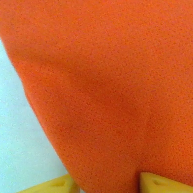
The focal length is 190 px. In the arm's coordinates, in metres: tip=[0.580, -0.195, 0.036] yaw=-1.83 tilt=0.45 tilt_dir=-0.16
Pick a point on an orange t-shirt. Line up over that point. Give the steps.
Orange t-shirt: at (144, 82)
Where the gripper would land: (108, 183)
Error right in the picture: about 0.017 m
Error up in the picture: about 0.047 m
Picture right, in the arm's axes = (cos(yaw), sin(yaw)) = (cos(-1.83), sin(-1.83)) = (-0.256, -0.967)
Picture up, in the arm's axes = (-sin(yaw), cos(yaw)) = (0.967, -0.256)
Move = error right * picture right + error up * picture up = 0.017 * (-0.256, -0.967) + 0.047 * (0.967, -0.256) = (0.041, -0.028) m
New position = tip + move = (0.580, -0.195) + (0.041, -0.028) = (0.621, -0.223) m
Distance to move = sqrt(0.041^2 + (-0.028)^2) = 0.050 m
Lined up to begin with (within 0.02 m)? 0.050 >= 0.02, so no
